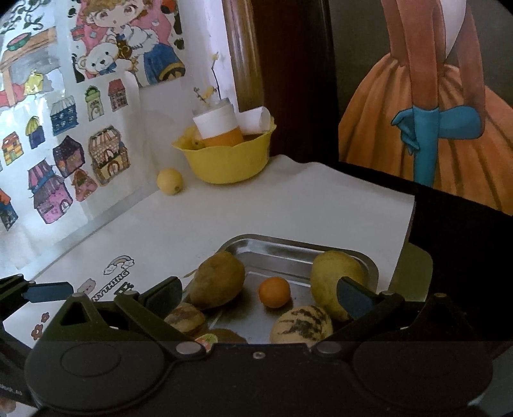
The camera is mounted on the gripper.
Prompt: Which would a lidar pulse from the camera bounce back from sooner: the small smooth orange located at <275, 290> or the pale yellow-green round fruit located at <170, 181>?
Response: The small smooth orange

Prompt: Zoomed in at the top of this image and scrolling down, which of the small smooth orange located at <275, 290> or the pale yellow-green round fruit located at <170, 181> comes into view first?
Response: The pale yellow-green round fruit

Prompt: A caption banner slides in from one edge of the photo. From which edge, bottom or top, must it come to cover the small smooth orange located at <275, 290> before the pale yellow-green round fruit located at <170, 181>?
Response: Bottom

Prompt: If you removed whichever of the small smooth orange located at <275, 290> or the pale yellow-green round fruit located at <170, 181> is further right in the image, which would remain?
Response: The pale yellow-green round fruit

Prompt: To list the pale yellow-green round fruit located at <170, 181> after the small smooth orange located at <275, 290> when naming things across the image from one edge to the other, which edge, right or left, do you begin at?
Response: Right

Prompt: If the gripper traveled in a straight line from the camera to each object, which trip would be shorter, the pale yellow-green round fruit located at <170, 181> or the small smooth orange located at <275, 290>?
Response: The small smooth orange

